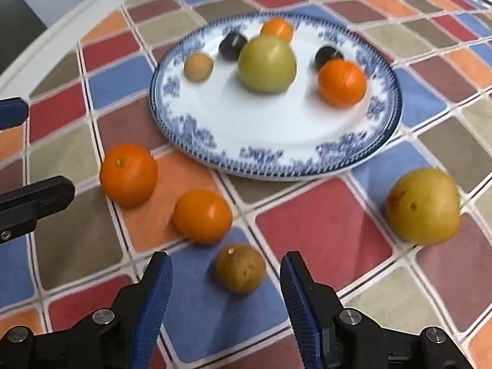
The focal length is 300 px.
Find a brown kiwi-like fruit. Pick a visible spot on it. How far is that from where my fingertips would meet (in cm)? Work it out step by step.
Where the fingertips would meet: at (228, 261), depth ≈ 12.9 cm
Brown kiwi-like fruit: at (240, 267), depth ≈ 14.9 cm
Forward = object depth - fingertip depth = 14.9 - 12.9 = 2.0 cm
Right of the fingertips ≈ 0.6 cm
Down from the fingertips ≈ 0.9 cm
Distance = sqrt(forward^2 + right^2 + down^2) = sqrt(2.0^2 + 0.6^2 + 0.9^2) = 2.3 cm
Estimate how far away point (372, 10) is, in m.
0.327
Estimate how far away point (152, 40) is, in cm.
31.6
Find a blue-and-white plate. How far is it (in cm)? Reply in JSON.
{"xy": [271, 145], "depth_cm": 21.0}
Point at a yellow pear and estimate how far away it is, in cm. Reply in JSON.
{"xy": [423, 206], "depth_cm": 13.8}
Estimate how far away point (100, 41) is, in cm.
33.4
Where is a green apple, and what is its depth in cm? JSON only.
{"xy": [267, 64], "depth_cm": 21.7}
